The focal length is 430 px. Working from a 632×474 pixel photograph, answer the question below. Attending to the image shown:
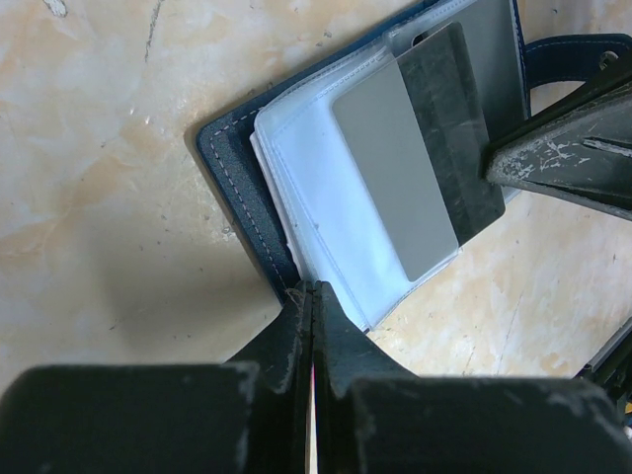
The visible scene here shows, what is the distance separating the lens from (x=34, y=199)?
0.328 ft

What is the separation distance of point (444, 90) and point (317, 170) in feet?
0.192

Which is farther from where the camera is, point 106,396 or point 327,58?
point 327,58

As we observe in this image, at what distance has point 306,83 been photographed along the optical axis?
0.428ft

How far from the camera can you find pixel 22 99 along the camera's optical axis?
0.094 metres

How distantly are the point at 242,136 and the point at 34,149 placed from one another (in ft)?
0.172

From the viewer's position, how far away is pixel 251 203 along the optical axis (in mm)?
131

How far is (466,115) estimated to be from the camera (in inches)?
6.33

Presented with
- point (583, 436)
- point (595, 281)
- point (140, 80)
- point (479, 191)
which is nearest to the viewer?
point (583, 436)

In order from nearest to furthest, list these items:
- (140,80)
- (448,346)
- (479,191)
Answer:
(140,80)
(479,191)
(448,346)

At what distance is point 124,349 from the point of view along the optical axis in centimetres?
12.1

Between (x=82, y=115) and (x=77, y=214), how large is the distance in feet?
0.081

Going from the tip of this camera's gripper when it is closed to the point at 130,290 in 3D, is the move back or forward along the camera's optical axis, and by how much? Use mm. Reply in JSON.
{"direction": "back", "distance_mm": 31}

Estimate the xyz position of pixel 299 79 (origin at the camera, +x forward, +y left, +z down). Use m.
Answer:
(0.133, 0.005, -0.049)

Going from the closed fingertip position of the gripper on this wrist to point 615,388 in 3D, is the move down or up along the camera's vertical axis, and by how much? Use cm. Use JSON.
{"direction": "down", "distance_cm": 11.5}

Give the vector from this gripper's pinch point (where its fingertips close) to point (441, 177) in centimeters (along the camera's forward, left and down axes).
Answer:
(1.4, -4.9, -4.2)

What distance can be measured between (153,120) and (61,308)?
0.178ft

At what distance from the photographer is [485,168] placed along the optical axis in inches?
6.68

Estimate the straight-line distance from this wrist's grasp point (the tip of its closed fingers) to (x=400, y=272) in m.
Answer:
0.037

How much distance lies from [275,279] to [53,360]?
66mm

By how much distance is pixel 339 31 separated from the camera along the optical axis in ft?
0.461

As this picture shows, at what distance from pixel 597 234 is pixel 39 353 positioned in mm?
342

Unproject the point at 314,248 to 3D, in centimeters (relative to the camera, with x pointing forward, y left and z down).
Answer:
(14.1, 0.1, 0.4)

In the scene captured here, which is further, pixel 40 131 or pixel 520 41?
pixel 520 41

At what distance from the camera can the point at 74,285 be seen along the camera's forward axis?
0.109m

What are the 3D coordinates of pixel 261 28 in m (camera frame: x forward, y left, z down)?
(0.124, 0.016, -0.061)

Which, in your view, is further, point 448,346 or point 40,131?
point 448,346
